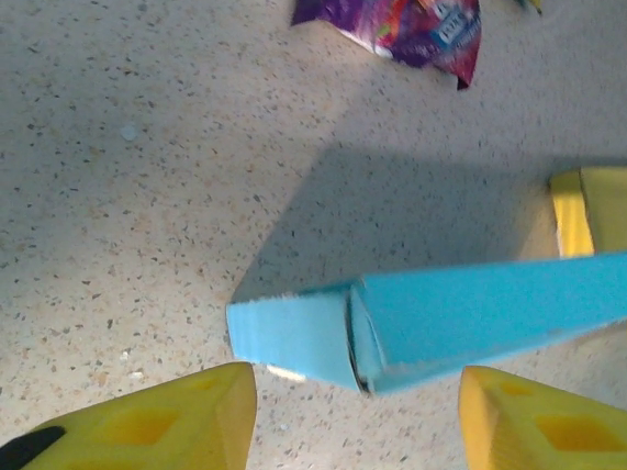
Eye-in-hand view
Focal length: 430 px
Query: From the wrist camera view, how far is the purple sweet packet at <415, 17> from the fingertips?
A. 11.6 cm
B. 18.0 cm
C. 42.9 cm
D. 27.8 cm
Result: D. 27.8 cm
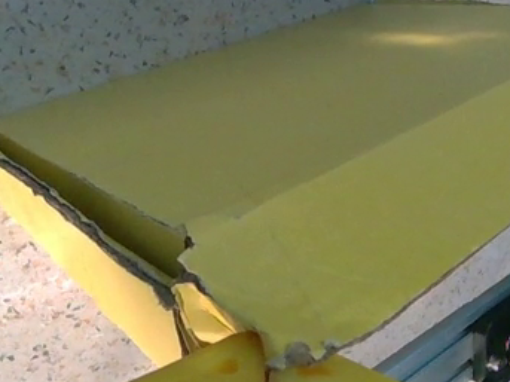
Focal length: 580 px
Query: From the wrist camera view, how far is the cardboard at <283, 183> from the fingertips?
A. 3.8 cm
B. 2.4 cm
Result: A. 3.8 cm
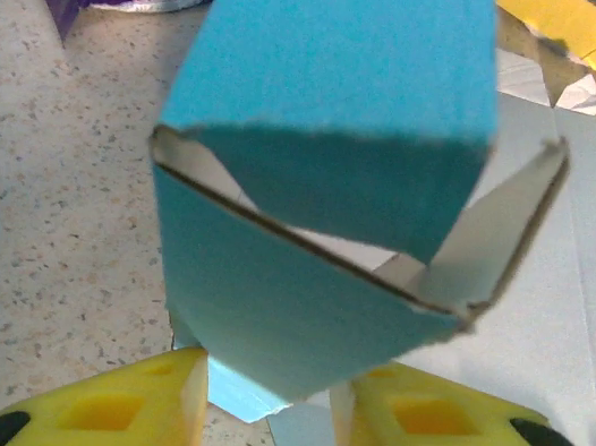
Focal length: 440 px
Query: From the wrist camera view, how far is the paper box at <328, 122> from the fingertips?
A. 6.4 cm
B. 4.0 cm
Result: A. 6.4 cm
